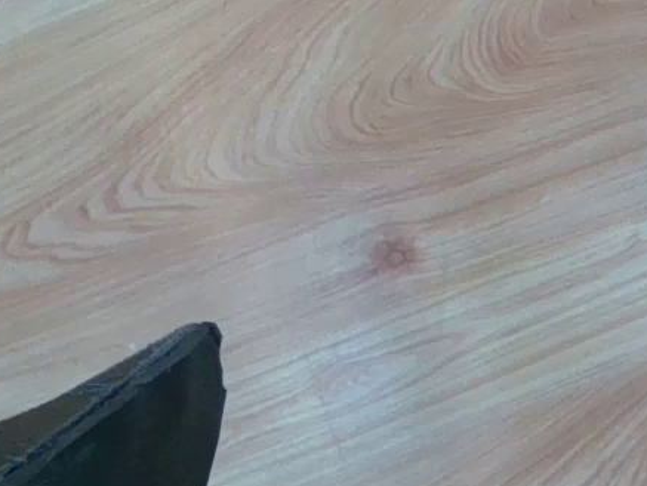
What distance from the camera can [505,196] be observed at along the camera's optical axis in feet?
1.06

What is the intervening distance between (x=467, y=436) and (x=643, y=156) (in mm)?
114

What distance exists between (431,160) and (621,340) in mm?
89

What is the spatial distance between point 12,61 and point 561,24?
0.19 m

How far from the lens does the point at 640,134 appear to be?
0.32 metres

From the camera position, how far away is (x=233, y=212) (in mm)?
341

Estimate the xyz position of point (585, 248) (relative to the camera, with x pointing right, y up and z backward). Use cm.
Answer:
(9.0, -0.2, -32.0)

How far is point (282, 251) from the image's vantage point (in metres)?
0.34

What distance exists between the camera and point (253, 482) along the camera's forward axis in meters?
0.34

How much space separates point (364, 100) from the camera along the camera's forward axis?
1.091ft

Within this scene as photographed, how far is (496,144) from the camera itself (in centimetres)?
32.5

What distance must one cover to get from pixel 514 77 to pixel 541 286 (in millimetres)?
72

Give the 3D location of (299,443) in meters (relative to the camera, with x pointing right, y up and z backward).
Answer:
(-0.007, -0.069, -0.339)

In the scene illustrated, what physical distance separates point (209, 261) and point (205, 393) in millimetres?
200

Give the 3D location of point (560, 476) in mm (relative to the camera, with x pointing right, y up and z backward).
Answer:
(82, -80, -322)

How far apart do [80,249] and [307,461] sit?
0.352ft

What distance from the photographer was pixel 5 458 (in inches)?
3.87

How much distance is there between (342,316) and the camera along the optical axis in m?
0.34
